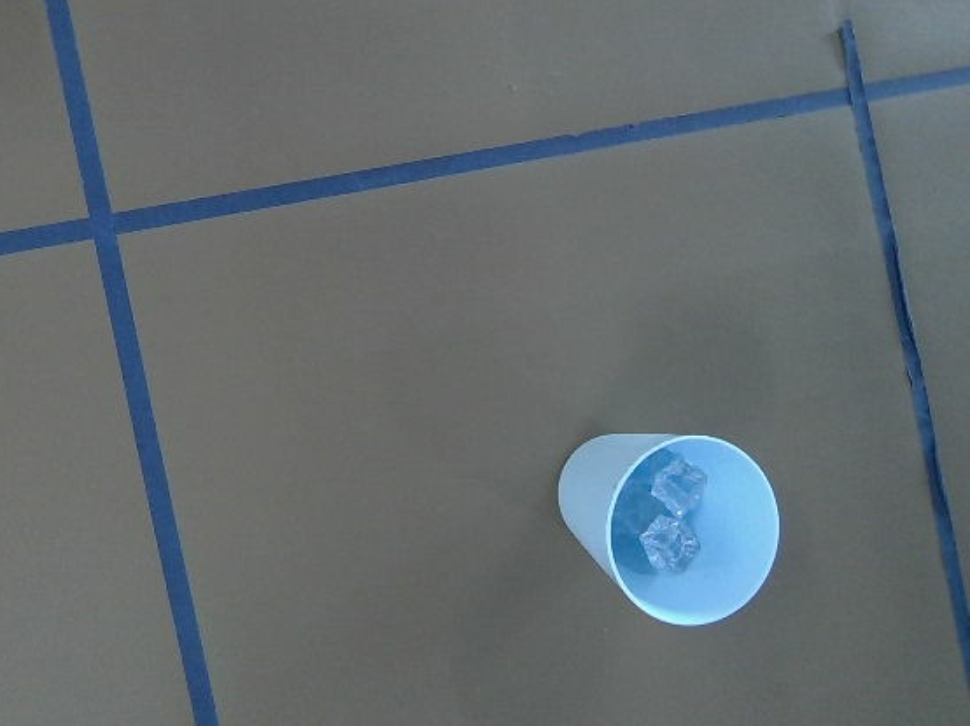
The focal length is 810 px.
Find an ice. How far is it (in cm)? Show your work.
Pixel: (667, 541)
Endpoints: (650, 563), (688, 525)
Apparent size = √((688 - 650)² + (563 - 525)²) = 54 px
True size ≈ 2.5 cm
Distance from the camera = focal length · true size / apparent size = 810 · 2.5 / 54 = 37.5 cm
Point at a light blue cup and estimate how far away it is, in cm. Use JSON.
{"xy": [738, 515], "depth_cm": 35.8}
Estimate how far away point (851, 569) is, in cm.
43.5
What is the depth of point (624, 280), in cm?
41.6
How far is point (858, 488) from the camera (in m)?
0.437
